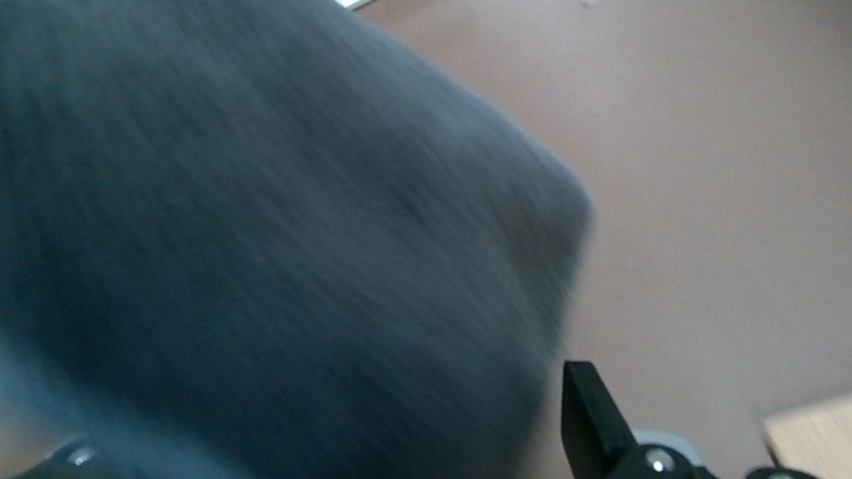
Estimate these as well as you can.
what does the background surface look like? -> plain, dull pinkish-brown
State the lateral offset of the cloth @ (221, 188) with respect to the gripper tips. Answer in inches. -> 1.2 in to the left
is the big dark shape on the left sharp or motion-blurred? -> motion-blurred
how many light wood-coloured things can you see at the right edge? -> one
